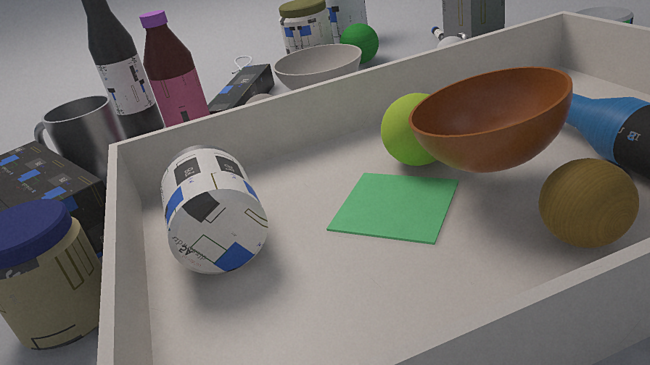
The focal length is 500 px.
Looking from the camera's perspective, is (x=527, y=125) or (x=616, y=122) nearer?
(x=527, y=125)

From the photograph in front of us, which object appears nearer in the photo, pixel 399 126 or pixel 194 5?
pixel 399 126

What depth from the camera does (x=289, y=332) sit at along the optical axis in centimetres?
36.3

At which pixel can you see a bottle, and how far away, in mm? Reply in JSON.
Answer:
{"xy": [615, 129], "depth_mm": 440}

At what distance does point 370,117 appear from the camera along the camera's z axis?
62.9cm

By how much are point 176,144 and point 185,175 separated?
143 millimetres

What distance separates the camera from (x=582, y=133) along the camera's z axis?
0.48m

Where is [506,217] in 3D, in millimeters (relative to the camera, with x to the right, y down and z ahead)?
(157, 30, 432)

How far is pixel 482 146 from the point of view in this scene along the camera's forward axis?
0.38m

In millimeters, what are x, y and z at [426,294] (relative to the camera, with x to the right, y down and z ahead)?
(75, 83, 372)

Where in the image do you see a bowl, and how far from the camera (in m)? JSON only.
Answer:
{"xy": [492, 111], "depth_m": 0.485}

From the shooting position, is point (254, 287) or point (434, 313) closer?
point (434, 313)

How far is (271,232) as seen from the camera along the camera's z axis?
0.47m

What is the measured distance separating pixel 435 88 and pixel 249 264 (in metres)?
0.35

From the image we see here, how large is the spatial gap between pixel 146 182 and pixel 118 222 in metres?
0.17

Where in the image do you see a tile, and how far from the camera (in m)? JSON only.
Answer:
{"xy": [396, 207], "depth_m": 0.469}

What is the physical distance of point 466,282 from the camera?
0.38 metres

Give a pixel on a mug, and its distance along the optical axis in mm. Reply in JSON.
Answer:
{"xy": [83, 132], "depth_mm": 584}

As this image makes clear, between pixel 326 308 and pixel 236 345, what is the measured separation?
7.1 cm

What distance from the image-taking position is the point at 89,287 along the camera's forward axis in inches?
15.42

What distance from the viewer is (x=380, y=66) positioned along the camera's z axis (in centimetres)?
60.5
